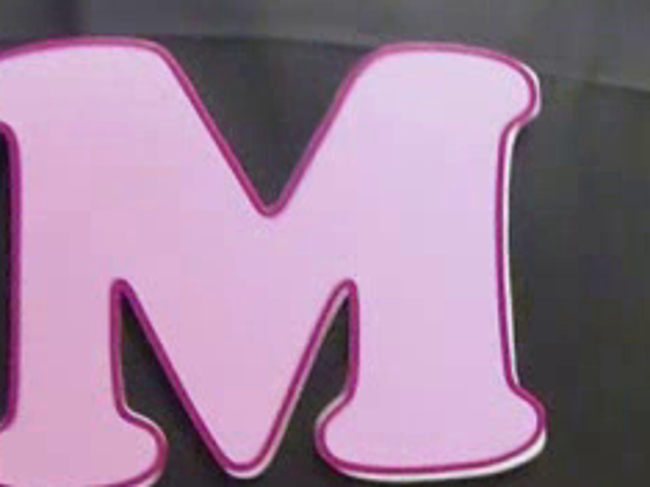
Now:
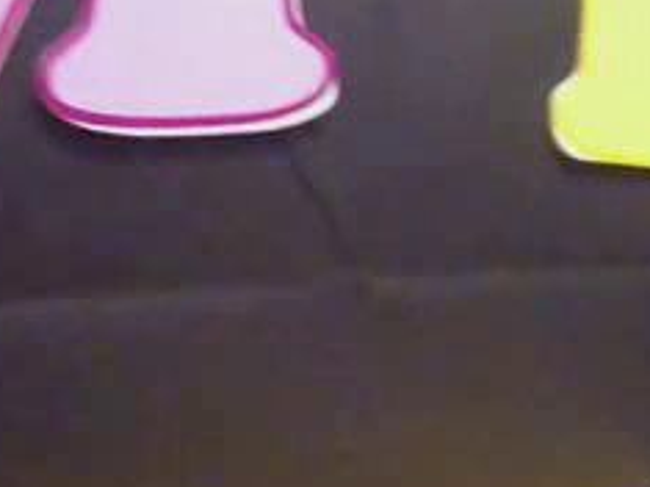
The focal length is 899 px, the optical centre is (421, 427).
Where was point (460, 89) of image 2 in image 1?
[649, 420]
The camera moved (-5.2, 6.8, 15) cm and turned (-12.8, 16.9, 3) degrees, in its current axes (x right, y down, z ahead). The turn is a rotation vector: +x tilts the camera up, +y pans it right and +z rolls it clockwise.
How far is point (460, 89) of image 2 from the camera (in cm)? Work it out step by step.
In image 1: (649, 420)
Lens distortion: too large to triangulate
Estimated depth ≈ 50.1 cm
